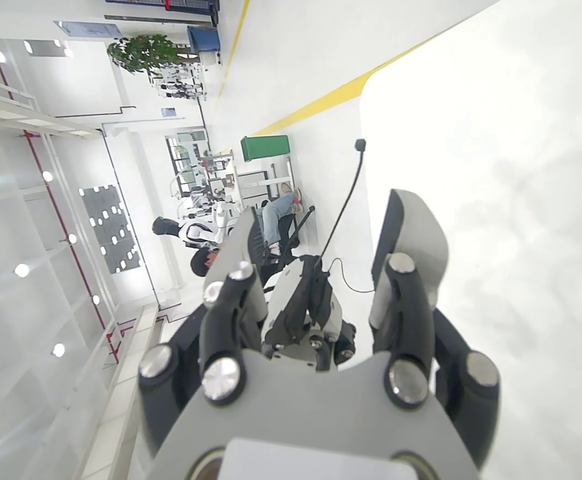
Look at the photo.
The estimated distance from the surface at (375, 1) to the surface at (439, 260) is 152.0 centimetres.
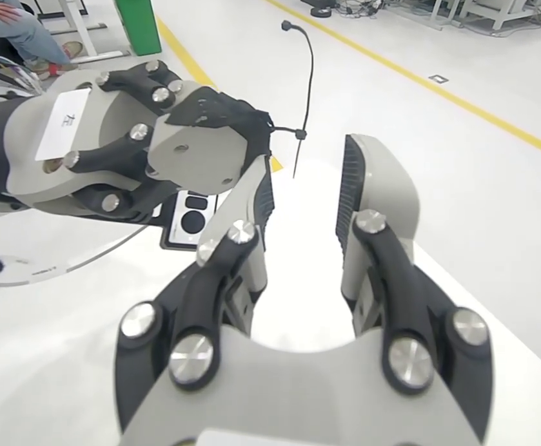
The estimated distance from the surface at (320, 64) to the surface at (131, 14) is 143.1 centimetres.
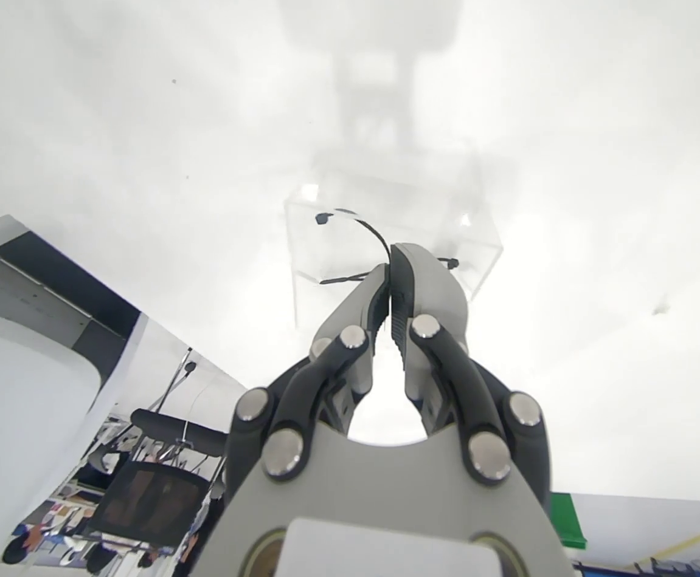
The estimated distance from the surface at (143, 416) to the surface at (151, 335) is 60.1 centimetres.
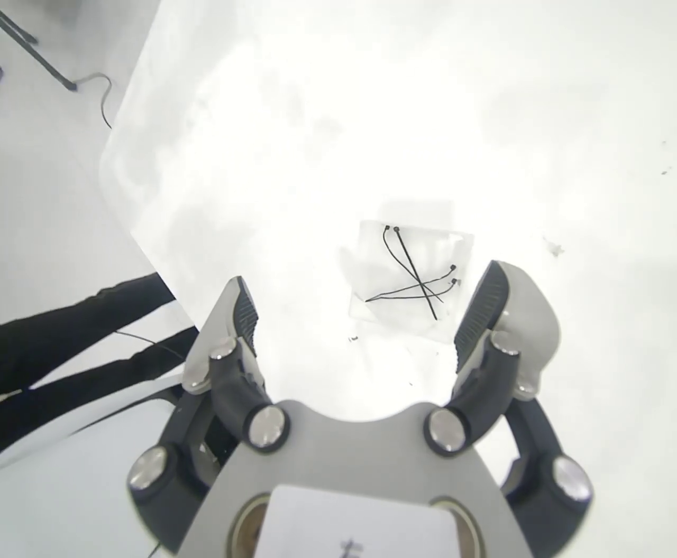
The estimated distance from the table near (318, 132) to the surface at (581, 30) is 22.0 centimetres.
